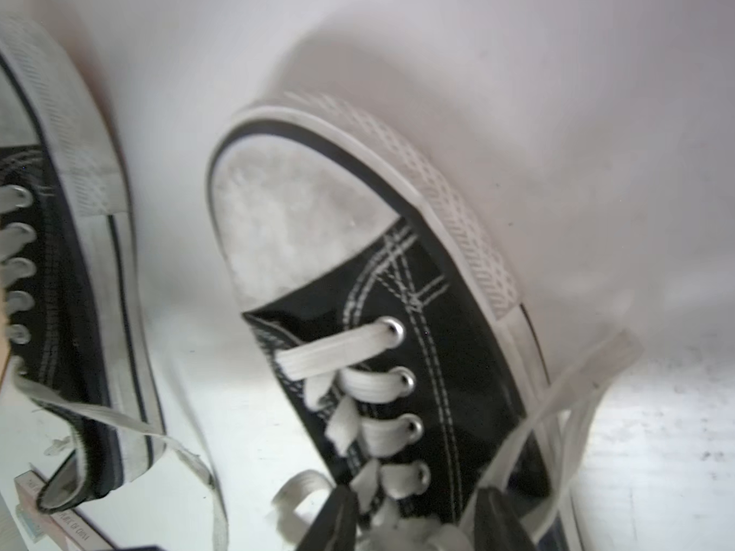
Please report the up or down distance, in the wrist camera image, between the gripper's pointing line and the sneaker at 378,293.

up 4 centimetres

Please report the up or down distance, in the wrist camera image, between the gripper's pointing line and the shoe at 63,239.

up 3 centimetres

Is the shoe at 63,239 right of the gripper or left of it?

left

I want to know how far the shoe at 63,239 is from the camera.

18 centimetres

